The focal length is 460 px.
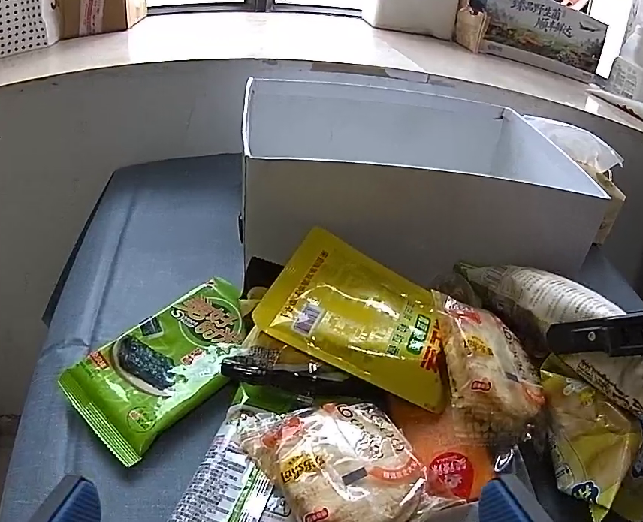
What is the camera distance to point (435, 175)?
0.977 ft

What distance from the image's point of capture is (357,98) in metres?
0.461

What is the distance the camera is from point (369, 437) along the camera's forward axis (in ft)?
0.749

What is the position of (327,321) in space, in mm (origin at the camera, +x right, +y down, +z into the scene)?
(3, 35, 265)

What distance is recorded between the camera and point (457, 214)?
1.043ft

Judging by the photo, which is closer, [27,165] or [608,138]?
[27,165]

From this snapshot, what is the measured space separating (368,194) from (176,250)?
0.605 ft

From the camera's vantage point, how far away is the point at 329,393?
26.4 centimetres

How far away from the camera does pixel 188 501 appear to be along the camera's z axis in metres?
0.202

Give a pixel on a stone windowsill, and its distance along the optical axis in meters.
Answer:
[227,42], 0.566 meters

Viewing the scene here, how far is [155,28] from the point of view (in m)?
0.696

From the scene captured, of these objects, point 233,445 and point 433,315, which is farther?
point 433,315

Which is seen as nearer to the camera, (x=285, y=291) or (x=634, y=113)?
(x=285, y=291)

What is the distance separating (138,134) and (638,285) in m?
0.936

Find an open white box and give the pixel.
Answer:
[399,200]

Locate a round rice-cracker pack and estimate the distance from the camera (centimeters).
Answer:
(339, 471), 20.9 centimeters

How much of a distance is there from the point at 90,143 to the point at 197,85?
14.7 cm

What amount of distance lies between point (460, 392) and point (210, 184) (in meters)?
0.360

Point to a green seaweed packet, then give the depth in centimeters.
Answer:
(159, 365), 27.2 centimeters

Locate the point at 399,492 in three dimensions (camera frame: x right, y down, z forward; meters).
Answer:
(0.040, 0.112, 0.205)

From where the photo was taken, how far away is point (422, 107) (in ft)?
1.554

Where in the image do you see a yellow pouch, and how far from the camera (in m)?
(354,321), 0.266 m
